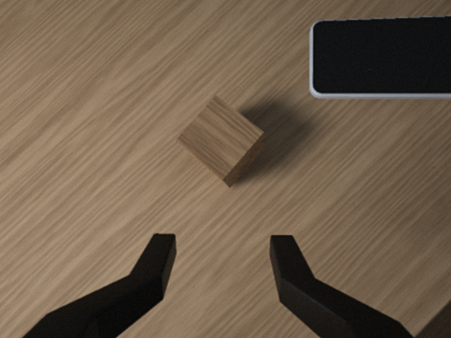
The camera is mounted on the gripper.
Prompt: Does the block lie closer than 0.071 m to the tips of the claw? Reply YES or NO.
Response: NO.

Prompt: The surface at (256, 307): left or right of the hand?
Response: Right.

Prompt: Q: fingertip offset to the phone in gripper frame (metres)?
Response: Right: 0.159 m, up: 0.084 m and forward: 0.167 m.

Prompt: quick check: the surface at (44, 194) left or right of the tool tip
Response: Left.

